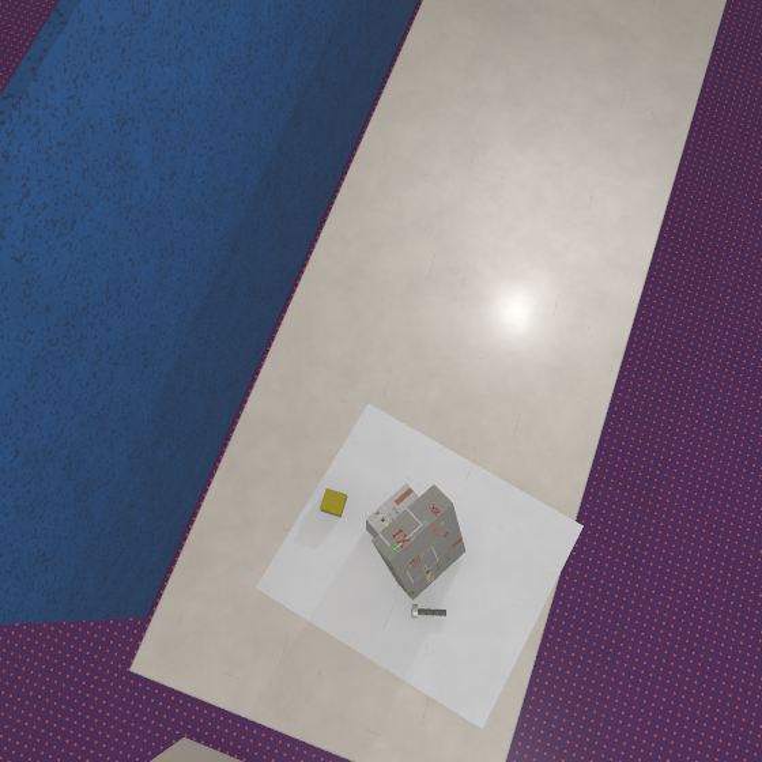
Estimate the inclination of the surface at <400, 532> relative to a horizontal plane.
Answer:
17 degrees
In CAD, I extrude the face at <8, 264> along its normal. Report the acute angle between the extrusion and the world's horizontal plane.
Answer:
0 degrees
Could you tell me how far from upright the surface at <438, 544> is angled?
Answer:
17 degrees
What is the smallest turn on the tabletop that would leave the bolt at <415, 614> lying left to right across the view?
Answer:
3 degrees
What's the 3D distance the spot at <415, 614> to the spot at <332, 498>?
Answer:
198 millimeters
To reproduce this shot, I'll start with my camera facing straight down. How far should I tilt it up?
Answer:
17 degrees
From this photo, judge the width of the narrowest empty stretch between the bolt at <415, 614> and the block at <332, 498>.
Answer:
160 millimeters
